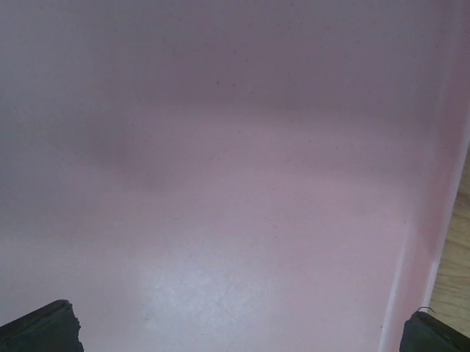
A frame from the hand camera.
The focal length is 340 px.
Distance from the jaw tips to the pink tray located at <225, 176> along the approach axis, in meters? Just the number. 0.050
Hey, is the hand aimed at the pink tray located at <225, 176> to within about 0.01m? No.
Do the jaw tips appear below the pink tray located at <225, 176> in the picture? Yes.
